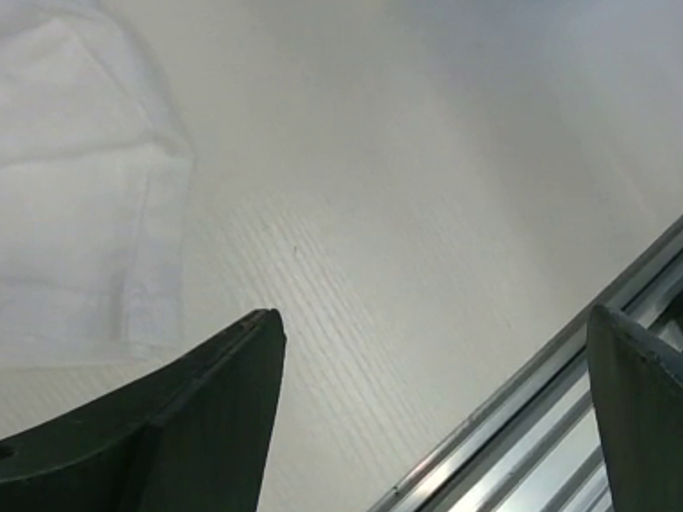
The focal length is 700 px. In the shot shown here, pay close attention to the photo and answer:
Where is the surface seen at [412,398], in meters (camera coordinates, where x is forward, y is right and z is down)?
(0.363, 0.038, 0.074)

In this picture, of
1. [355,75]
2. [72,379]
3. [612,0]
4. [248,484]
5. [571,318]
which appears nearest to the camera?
[248,484]

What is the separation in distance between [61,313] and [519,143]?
0.884ft

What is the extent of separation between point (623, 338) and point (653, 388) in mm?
21

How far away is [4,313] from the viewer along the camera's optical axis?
0.291 metres

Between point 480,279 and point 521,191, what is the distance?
0.064 metres

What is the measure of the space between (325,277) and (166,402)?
0.848 ft

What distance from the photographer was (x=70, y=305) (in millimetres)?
301

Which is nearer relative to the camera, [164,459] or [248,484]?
[164,459]

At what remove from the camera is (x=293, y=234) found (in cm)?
35.3

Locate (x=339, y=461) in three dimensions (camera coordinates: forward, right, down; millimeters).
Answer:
(343, 0, 99)

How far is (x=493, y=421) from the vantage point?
1.247 feet

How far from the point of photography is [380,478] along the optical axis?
1.146 ft

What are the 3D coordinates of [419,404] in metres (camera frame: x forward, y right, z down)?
(0.365, 0.041, 0.077)

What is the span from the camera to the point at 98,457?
7.8 centimetres

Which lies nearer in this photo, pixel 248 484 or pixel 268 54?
pixel 248 484

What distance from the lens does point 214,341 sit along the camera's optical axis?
0.127 m

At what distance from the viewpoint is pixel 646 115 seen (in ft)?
1.541

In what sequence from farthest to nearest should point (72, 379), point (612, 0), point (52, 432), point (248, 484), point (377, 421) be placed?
point (612, 0), point (377, 421), point (72, 379), point (248, 484), point (52, 432)

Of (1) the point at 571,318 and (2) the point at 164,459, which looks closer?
(2) the point at 164,459

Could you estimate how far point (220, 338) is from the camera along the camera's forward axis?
0.130 metres

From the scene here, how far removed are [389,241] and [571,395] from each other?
0.478ft

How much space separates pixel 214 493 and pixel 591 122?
403 mm
